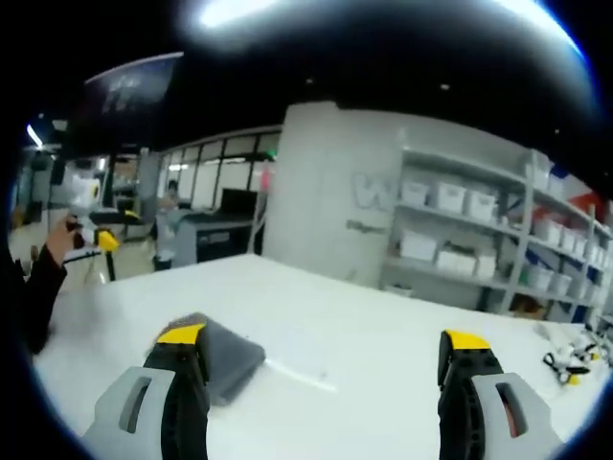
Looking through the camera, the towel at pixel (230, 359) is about 27.8 cm away.
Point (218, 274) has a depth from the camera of 75.3 cm.
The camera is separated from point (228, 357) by 28.0 cm.
